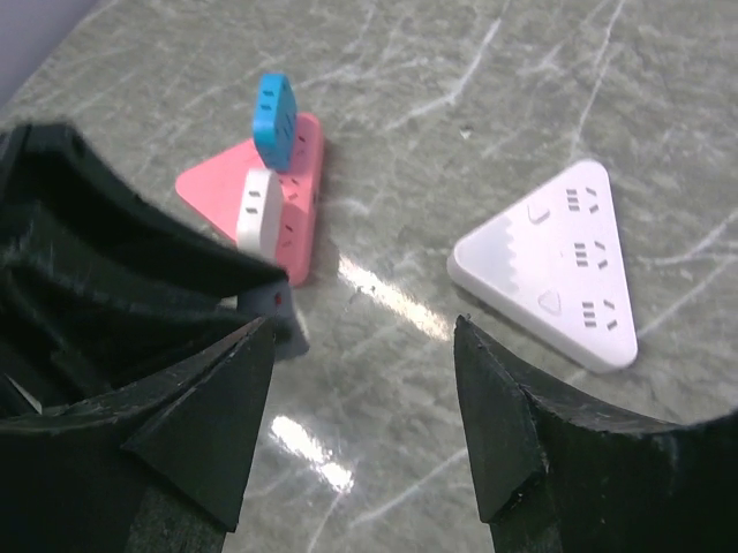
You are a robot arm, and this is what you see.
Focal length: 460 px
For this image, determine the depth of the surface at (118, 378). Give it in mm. 193 mm.
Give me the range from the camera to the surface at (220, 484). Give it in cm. 10.2 cm.
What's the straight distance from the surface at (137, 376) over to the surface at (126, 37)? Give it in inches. 19.7 in.
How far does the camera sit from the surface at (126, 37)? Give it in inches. 20.8 in.
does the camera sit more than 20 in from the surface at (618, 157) No.
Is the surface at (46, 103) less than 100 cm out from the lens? Yes.
